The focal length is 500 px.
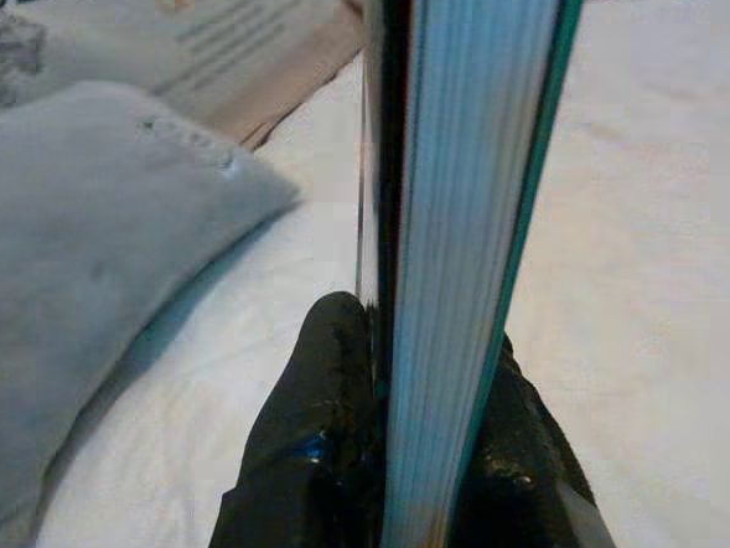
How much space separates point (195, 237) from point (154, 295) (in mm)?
62

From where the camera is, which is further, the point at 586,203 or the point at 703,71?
the point at 703,71

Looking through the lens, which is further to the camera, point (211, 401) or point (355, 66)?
point (355, 66)

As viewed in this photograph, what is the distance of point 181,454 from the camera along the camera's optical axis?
0.314m

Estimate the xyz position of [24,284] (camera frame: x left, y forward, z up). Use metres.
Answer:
(0.220, 0.319, -0.007)

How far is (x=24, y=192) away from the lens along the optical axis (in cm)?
34.8

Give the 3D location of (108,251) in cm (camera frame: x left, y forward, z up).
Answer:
(18.6, 35.9, 1.7)

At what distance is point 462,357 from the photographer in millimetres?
56

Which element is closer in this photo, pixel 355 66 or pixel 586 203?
pixel 586 203

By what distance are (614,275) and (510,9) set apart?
13.96 inches

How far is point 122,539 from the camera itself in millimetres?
286

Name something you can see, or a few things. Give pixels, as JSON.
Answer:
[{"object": "cover", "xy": [465, 231]}]

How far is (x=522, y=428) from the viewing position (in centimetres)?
6.3

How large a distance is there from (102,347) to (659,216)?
0.429m

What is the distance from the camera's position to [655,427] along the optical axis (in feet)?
0.884

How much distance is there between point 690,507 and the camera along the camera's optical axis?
0.238 meters

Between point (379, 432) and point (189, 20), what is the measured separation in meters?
0.717

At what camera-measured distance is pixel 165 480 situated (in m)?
0.303
